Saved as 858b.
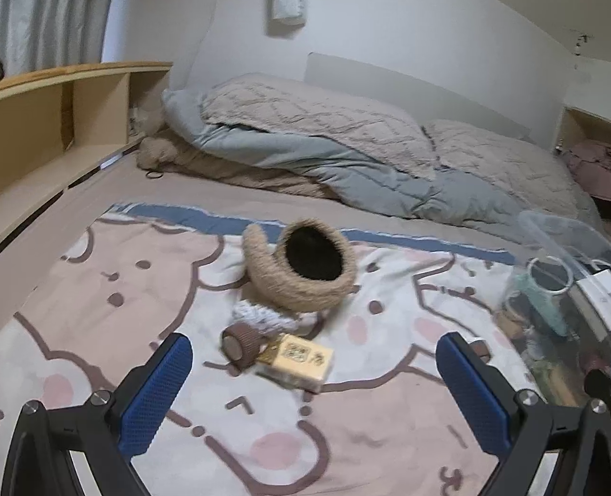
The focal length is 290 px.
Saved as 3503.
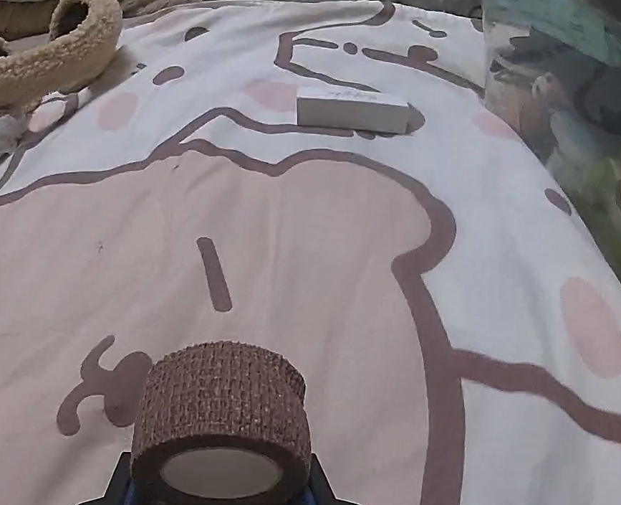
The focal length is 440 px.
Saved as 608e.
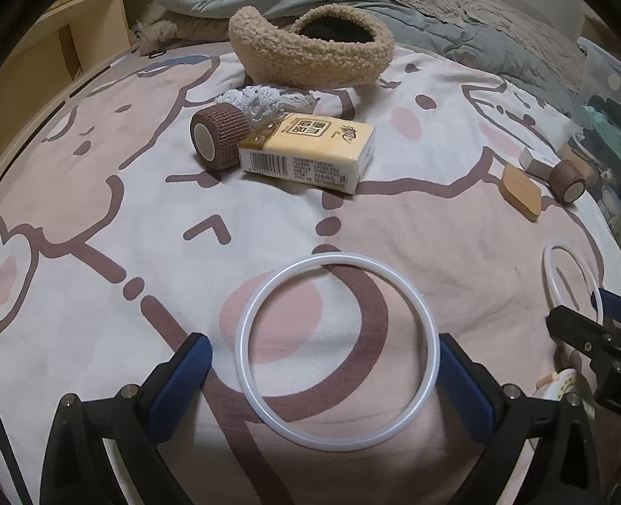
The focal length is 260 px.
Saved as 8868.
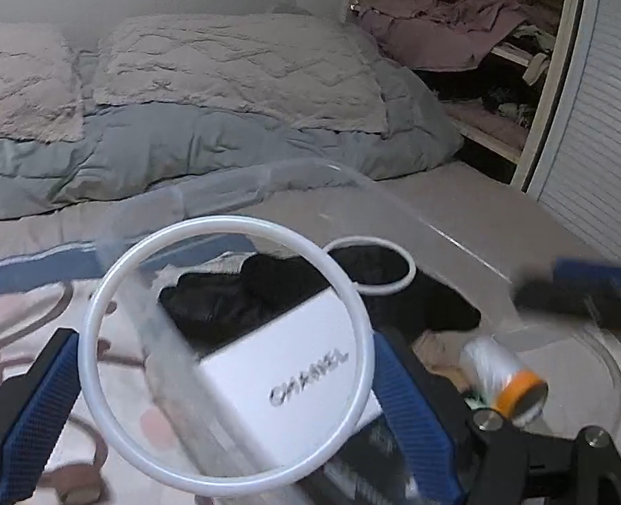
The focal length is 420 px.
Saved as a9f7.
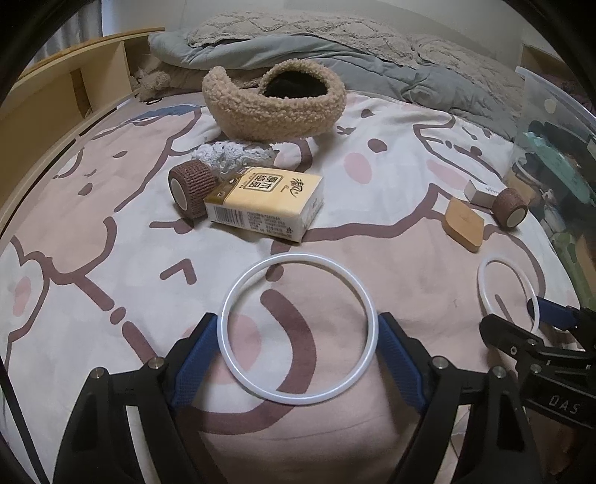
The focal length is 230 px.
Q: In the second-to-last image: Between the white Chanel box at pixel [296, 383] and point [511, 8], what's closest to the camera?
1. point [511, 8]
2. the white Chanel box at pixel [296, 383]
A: 2
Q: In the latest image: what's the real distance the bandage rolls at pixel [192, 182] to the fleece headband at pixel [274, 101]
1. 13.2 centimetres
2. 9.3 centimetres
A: 2
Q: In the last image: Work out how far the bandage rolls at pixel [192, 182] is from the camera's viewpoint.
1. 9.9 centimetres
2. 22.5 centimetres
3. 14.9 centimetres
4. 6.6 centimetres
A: 3
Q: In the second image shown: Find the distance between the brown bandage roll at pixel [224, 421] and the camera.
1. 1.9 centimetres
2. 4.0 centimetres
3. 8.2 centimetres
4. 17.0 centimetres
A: 3
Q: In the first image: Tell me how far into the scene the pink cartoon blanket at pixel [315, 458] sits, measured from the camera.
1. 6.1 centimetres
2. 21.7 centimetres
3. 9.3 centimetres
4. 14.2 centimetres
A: 2
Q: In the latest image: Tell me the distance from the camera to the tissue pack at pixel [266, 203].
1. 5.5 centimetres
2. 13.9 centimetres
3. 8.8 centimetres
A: 2
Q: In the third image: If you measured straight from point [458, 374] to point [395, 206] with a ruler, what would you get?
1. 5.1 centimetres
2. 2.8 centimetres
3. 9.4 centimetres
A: 3
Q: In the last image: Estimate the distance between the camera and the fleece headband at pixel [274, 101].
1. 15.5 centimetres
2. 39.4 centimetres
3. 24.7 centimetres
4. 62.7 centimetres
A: 1
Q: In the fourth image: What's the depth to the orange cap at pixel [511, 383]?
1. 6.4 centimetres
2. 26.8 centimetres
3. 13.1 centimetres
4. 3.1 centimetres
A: 2
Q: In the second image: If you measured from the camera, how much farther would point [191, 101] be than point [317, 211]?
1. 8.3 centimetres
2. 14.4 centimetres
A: 1
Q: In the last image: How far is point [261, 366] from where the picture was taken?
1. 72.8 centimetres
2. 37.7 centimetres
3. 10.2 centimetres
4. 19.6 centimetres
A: 3
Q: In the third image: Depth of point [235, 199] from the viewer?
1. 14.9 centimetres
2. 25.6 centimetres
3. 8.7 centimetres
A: 1
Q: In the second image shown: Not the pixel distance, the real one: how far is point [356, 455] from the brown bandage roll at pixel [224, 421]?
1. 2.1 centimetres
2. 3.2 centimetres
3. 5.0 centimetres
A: 3
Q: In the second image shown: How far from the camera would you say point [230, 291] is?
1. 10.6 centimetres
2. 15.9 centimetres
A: 2
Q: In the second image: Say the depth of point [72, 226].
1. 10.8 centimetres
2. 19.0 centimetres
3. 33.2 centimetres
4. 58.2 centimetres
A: 2
